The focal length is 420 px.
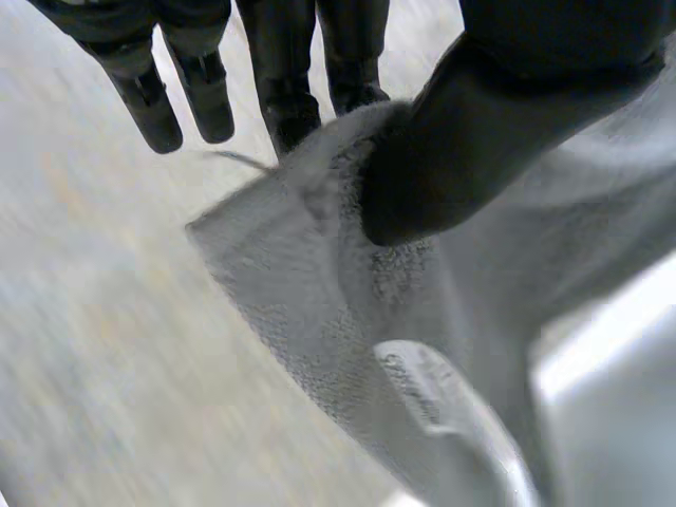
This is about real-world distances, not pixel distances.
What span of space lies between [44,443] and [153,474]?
132 mm

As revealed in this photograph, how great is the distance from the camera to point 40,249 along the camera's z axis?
53.0cm

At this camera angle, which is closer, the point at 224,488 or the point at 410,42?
the point at 224,488

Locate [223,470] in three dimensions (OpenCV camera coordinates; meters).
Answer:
(-0.147, 0.272, 0.524)

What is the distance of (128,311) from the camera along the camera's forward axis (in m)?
0.538

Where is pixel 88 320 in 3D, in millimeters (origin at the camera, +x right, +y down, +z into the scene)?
(-320, 81, 525)

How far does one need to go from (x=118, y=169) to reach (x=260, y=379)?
1.146 feet

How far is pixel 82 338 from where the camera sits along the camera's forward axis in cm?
52.0

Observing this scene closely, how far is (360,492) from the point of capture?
1.811 ft

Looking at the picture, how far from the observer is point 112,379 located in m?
0.518

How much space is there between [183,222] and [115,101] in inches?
7.94

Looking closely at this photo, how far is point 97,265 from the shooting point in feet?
1.773

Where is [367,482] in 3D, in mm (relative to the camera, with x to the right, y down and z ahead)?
(38, 304, 556)

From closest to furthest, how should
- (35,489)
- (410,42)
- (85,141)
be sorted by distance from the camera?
(35,489) < (85,141) < (410,42)

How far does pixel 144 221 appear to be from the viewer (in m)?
0.564

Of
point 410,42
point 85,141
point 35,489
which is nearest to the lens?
point 35,489

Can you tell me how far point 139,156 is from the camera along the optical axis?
1.905ft

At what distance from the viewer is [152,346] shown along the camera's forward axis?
0.535 m

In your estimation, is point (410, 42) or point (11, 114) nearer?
point (11, 114)

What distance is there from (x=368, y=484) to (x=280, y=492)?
117 millimetres

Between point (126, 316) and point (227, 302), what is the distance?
0.129m

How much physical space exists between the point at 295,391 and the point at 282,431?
0.053 meters

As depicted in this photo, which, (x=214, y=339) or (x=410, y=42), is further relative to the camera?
(x=410, y=42)
